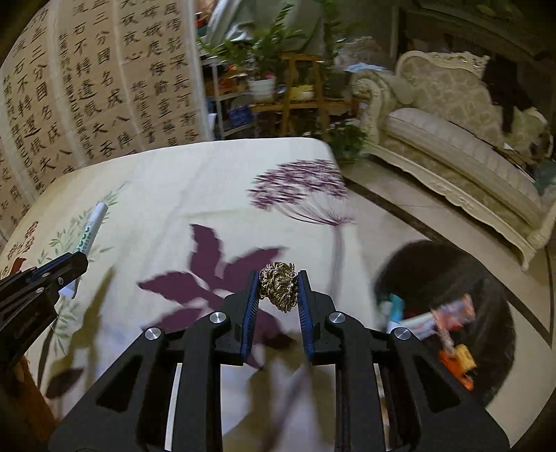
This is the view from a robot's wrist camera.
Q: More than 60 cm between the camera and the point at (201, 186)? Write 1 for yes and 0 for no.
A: 0
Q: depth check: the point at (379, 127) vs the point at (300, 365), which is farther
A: the point at (379, 127)
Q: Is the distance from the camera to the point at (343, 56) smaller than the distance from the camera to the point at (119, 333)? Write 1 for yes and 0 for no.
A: 0
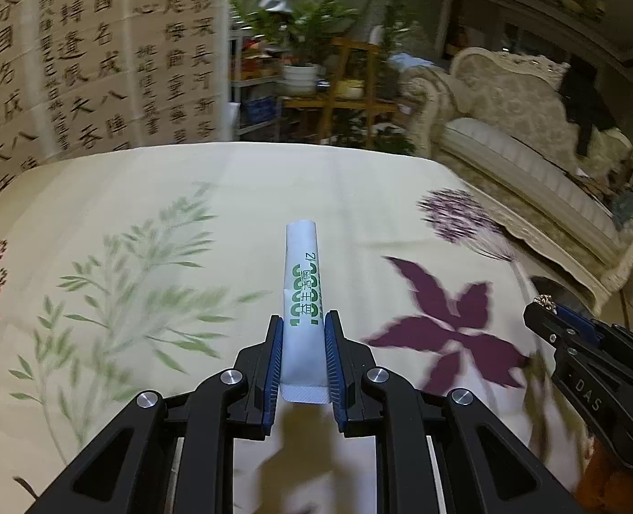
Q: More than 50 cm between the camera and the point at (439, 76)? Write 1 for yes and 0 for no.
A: 1
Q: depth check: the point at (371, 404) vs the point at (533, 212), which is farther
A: the point at (533, 212)
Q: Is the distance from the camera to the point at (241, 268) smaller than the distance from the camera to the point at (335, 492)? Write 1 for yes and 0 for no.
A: 0
